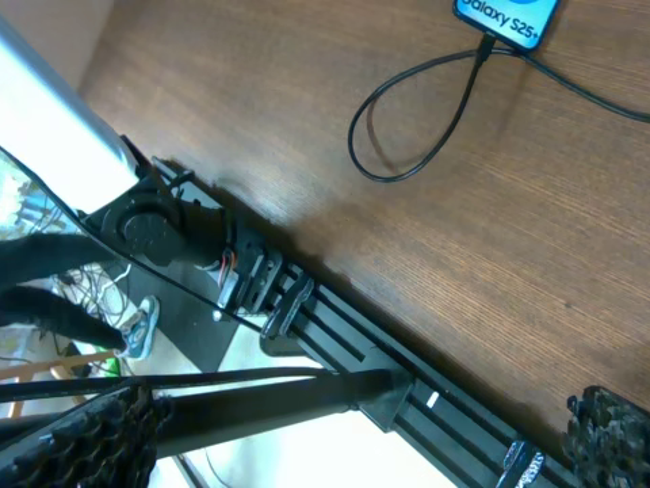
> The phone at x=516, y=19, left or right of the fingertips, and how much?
114 mm right
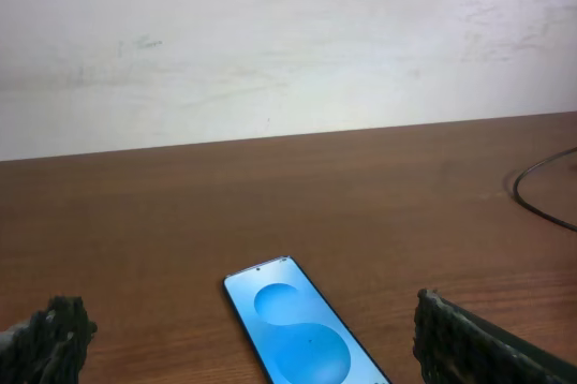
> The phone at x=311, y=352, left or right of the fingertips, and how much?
44 mm right
